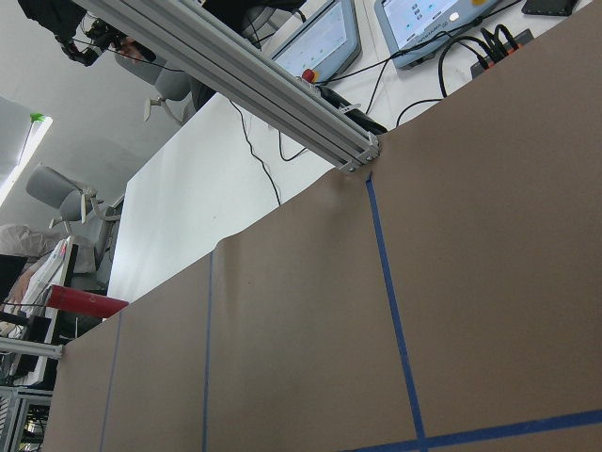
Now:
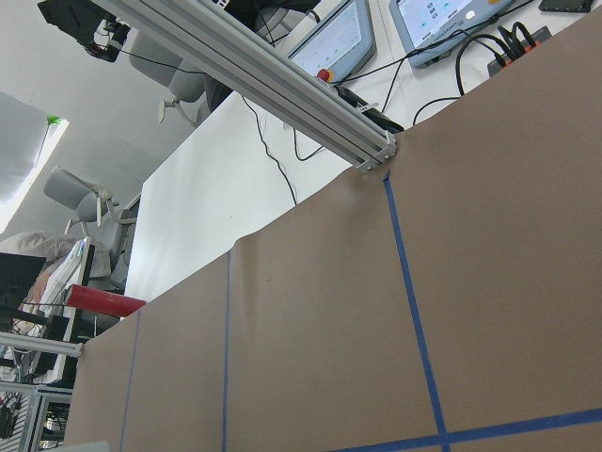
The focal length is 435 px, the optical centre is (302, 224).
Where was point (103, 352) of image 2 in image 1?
[84, 354]
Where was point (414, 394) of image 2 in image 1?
[394, 398]
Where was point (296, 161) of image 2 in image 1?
[281, 161]
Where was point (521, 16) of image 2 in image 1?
[504, 18]
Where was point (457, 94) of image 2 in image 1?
[440, 96]
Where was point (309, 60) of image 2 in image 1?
[295, 60]
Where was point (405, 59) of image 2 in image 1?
[390, 60]
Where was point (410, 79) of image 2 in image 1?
[394, 80]
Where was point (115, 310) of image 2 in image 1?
[96, 311]
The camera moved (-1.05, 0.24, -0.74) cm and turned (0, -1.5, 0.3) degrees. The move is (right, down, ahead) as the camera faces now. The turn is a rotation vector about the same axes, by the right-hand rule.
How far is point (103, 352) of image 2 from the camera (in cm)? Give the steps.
Match in image 1: (84, 354)
Lens distortion: small
Corrected for the turn = (84, 354) rotated by (0, 1.5, -0.3) degrees = (99, 353)
Disparity in x = 99 − 103 = -4 px, too small to triangulate
Depth ≈ 122.3 cm
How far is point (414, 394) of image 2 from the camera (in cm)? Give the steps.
Match in image 1: (394, 398)
Lens distortion: small
Corrected for the turn = (394, 398) rotated by (0, 1.5, -0.3) degrees = (407, 399)
Disparity in x = 407 − 414 = -7 px, too small to triangulate
Depth ≈ 49.4 cm
